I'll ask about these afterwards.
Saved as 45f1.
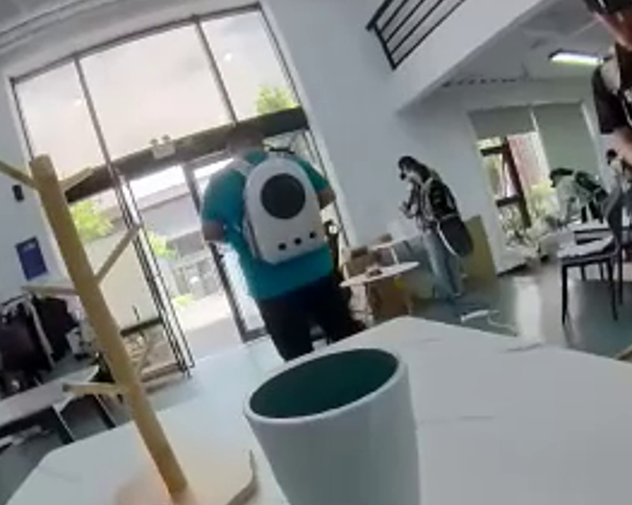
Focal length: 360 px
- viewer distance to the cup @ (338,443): 0.13m
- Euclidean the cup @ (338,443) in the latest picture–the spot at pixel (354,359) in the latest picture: 0.05m
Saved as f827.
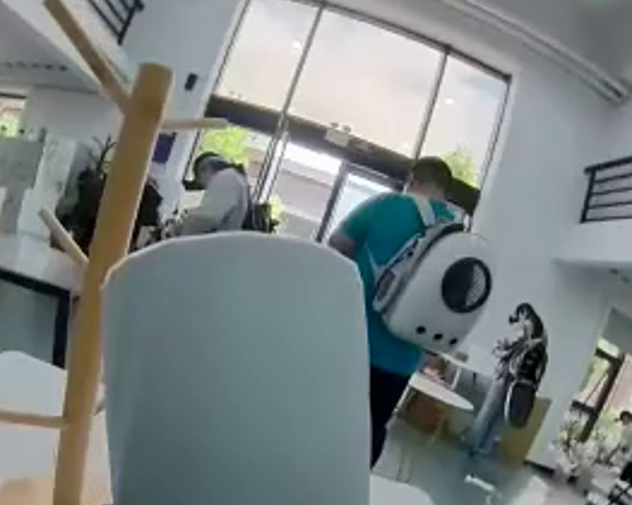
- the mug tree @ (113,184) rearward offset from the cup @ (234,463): 0.13m
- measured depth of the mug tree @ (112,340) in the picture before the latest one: 0.27m
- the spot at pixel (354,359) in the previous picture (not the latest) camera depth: 0.17m
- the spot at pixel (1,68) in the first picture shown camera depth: 3.45m
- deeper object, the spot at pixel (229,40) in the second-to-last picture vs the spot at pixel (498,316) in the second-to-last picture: the spot at pixel (229,40) in the second-to-last picture
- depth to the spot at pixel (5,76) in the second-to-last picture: 3.49m
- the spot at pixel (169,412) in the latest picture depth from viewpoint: 0.06m
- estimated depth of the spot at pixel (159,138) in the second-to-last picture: 4.17m
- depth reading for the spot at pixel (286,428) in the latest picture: 0.06m
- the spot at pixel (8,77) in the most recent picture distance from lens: 3.61m
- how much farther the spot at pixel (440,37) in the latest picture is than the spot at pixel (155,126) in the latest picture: 4.16m
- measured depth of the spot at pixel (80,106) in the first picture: 3.88m
